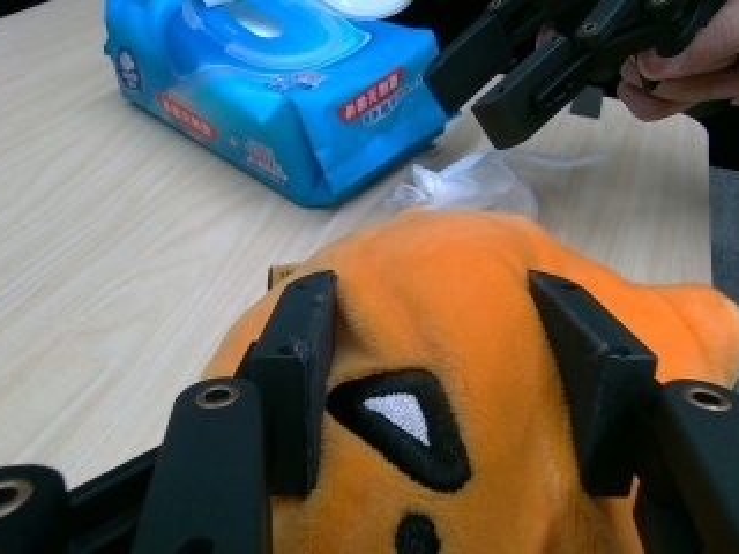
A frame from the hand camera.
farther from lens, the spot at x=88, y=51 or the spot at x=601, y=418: spot at x=88, y=51
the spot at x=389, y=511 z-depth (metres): 0.077
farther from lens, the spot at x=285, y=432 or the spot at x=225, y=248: spot at x=225, y=248
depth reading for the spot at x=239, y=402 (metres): 0.067
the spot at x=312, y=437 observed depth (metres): 0.077
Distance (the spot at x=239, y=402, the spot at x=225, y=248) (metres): 0.198
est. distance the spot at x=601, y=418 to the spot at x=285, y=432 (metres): 0.047
